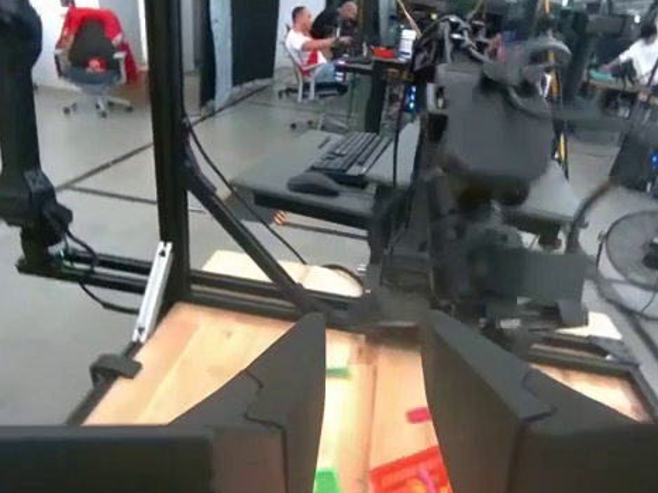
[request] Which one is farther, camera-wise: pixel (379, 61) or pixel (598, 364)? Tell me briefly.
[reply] Farther: pixel (379, 61)
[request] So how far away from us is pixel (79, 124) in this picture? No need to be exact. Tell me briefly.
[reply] Roughly 4.5 meters.
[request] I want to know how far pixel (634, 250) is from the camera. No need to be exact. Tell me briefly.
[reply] About 2.5 meters.
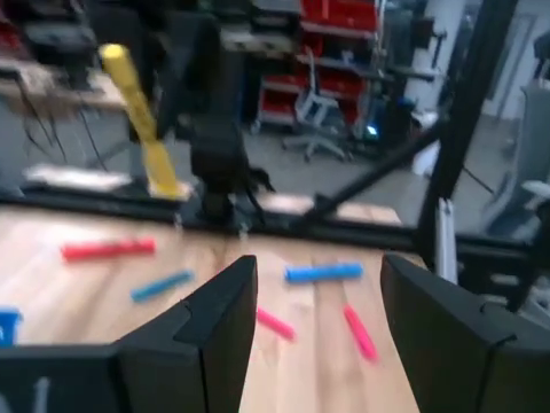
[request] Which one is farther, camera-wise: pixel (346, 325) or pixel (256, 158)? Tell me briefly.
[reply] Farther: pixel (256, 158)
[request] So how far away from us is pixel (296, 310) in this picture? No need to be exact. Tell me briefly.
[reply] Roughly 0.5 meters.
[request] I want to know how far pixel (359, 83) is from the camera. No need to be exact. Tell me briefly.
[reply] About 4.0 meters.
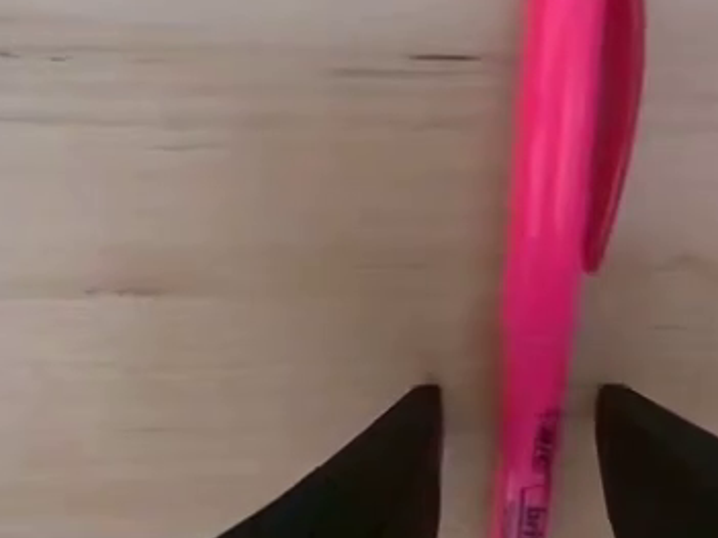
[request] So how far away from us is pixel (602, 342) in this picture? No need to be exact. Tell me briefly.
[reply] Roughly 0.1 meters.
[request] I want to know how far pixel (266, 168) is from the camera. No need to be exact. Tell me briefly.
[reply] About 0.1 meters.
